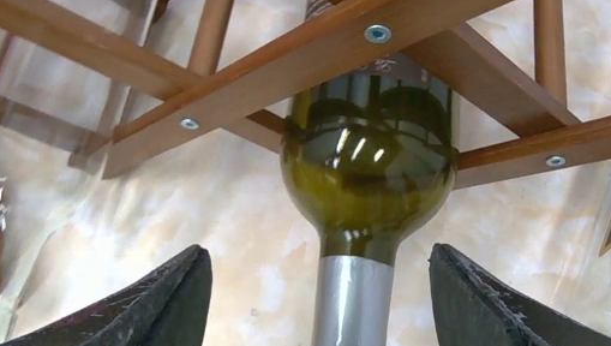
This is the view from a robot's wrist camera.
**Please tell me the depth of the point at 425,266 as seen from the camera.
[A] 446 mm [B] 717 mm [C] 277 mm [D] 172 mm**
C

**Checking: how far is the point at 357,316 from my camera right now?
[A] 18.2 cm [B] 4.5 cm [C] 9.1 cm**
A

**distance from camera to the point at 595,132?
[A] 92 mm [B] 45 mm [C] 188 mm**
C

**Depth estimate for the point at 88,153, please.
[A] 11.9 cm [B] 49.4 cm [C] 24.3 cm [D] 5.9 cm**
C

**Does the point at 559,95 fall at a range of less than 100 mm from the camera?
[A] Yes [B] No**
B

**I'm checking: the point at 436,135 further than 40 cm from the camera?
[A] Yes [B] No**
B

